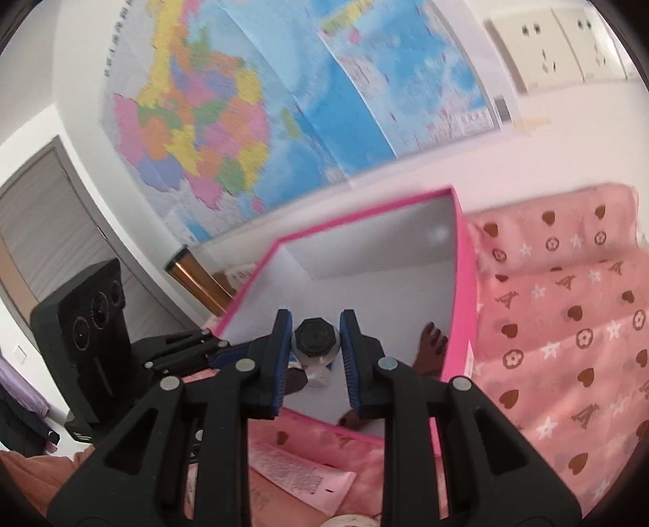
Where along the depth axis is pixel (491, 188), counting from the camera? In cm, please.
approximately 23.1 centimeters
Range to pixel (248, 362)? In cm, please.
approximately 7.9 centimeters
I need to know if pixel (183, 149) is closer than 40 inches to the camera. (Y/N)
Y
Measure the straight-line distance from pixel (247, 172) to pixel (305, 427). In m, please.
approximately 0.394 meters
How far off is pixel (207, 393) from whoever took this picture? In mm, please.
approximately 67 millimeters
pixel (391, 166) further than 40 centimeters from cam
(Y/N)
N
